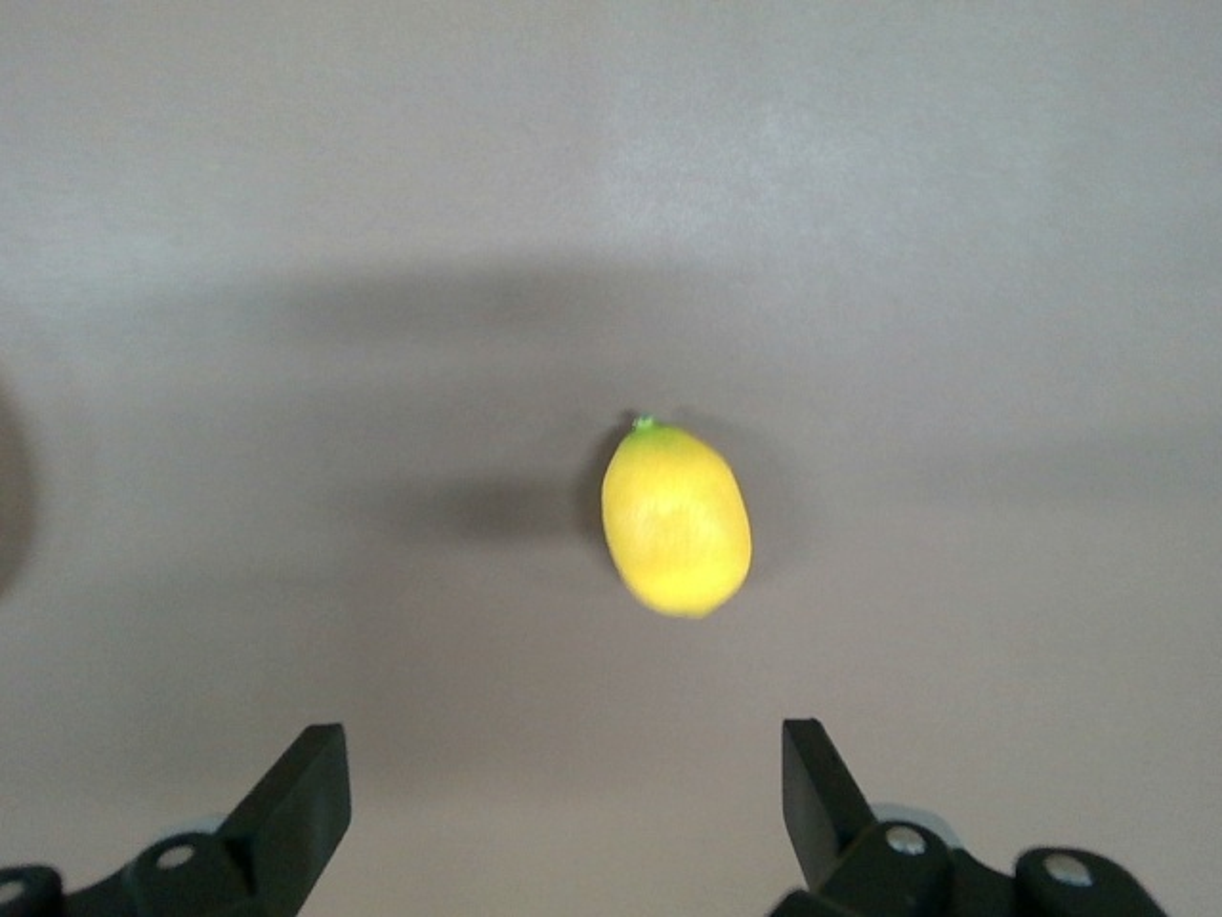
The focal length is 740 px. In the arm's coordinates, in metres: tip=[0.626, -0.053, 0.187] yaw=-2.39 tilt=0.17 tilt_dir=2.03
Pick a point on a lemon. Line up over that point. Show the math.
Lemon: at (676, 526)
Spot straight below the gripper: (602, 510)
Offset right in the image ≈ 0.030 m
Offset up in the image ≈ -0.003 m
Image right, in the arm's axes = (cos(yaw), sin(yaw)) = (cos(-2.39), sin(-2.39)) = (-0.731, -0.683)
Image up, in the arm's axes = (-sin(yaw), cos(yaw)) = (0.683, -0.731)
Move = offset right * image right + offset up * image up = 0.030 * (-0.731, -0.683) + (-0.003) * (0.683, -0.731) = (-0.024, -0.018) m
New position = tip + move = (0.626, -0.053) + (-0.024, -0.018) = (0.602, -0.071) m
Length of the move = sqrt((-0.024)^2 + (-0.018)^2) = 0.030 m
Lined up before moving (within 0.02 m)? 0.030 >= 0.02, so no
